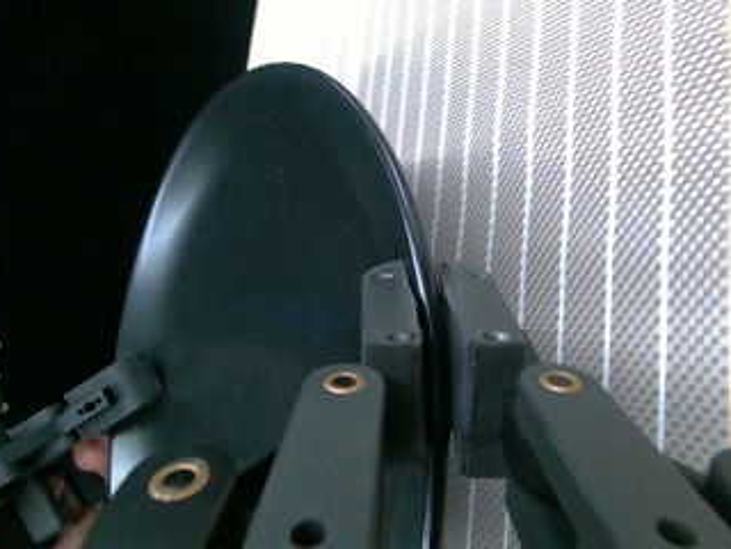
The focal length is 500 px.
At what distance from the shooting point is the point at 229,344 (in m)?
0.204

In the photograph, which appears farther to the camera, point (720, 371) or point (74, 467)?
point (74, 467)

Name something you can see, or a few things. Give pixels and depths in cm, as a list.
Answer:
- plate (266, 250): 18.9 cm

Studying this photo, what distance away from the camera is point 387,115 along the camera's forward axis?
207 mm

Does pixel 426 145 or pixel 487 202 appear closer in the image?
pixel 487 202

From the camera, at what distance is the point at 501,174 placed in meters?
0.150

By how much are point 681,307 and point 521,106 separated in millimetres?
76

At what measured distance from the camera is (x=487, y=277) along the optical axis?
0.096m

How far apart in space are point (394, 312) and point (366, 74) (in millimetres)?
171

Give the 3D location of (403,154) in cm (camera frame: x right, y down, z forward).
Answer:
(1.5, -4.7, 19.4)

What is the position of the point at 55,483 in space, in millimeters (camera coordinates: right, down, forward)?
(-147, 100, 241)

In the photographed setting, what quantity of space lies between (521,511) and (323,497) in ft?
0.117

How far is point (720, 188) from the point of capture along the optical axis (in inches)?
3.94

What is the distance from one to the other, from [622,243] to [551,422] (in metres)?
0.072

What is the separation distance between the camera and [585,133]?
12.8cm

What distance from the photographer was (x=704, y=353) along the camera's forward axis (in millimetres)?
98

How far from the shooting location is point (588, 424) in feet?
0.196

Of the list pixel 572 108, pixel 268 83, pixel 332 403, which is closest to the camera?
pixel 332 403
